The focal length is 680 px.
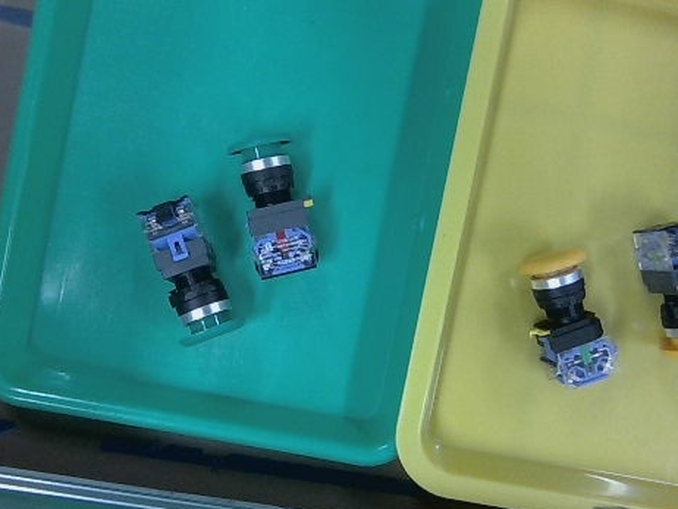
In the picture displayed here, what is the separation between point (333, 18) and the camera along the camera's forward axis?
1.325 ft

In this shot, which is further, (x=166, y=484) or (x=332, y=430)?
(x=332, y=430)

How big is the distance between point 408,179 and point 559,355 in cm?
13.3

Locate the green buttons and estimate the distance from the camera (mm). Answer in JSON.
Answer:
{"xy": [187, 267], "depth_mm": 361}

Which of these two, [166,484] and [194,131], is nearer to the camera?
[166,484]

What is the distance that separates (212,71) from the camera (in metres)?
0.40

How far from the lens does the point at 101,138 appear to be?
39.3 centimetres

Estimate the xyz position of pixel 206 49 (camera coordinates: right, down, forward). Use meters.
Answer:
(-0.077, -0.119, 0.398)

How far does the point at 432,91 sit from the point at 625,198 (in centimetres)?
13.4

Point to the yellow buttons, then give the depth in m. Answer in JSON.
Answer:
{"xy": [567, 326], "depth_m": 0.384}

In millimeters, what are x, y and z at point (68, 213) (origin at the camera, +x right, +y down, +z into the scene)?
(-156, -24, 391)

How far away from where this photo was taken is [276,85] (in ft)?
1.32

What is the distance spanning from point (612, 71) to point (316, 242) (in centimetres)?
20.5

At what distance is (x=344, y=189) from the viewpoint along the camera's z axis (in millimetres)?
404

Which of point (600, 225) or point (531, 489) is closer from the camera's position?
point (531, 489)

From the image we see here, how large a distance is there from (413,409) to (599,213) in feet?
0.54

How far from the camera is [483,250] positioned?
0.41 metres

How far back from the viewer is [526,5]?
0.41 meters

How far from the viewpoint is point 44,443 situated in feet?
1.29
